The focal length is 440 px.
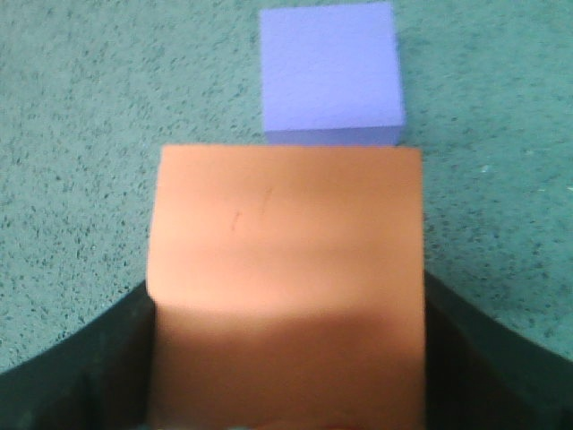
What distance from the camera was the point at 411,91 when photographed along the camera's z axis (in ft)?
0.834

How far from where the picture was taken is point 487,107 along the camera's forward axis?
0.816ft

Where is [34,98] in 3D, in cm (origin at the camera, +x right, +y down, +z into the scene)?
(-15.5, -5.9, 27.1)

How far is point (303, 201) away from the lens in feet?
0.318

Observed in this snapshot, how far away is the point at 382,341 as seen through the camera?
0.091 meters

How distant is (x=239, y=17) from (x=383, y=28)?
0.369 feet

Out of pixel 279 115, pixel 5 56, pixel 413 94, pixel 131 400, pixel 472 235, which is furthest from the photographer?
pixel 5 56

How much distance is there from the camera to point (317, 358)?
0.091 m

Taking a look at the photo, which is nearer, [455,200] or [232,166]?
[232,166]

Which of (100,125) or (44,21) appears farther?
(44,21)

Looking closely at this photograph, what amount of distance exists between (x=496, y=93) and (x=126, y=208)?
8.62 inches

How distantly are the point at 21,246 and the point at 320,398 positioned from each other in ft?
0.730

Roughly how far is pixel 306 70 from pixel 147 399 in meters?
0.147

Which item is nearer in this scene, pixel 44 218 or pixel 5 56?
pixel 44 218

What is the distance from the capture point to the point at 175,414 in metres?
0.091

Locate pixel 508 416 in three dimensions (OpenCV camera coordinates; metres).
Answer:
(0.034, 0.034, 0.067)

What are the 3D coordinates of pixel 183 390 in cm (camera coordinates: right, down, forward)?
(-2.1, 4.0, 9.1)

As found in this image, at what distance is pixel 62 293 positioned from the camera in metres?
0.239

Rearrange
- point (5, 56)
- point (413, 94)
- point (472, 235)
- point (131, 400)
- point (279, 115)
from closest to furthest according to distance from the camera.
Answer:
1. point (131, 400)
2. point (279, 115)
3. point (472, 235)
4. point (413, 94)
5. point (5, 56)

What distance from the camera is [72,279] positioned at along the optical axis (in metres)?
0.241

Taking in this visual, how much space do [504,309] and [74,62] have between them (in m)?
0.284

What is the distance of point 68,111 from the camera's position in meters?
0.267
